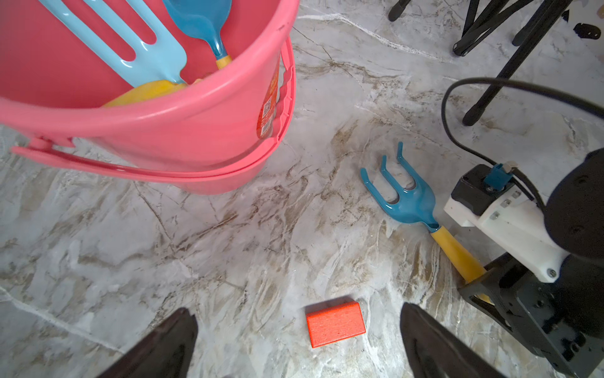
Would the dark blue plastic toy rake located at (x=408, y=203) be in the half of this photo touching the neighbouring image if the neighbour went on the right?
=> Yes.
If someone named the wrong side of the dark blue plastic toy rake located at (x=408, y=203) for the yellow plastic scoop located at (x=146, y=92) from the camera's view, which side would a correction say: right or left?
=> Left.
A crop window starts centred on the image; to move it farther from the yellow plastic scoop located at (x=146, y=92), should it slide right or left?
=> Right.
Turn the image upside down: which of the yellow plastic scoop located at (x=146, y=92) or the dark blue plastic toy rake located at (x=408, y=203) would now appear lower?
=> The yellow plastic scoop.
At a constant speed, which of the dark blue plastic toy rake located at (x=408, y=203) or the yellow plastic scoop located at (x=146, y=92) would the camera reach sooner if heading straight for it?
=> The yellow plastic scoop.
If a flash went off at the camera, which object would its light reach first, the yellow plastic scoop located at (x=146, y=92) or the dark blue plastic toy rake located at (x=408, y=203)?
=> The yellow plastic scoop.
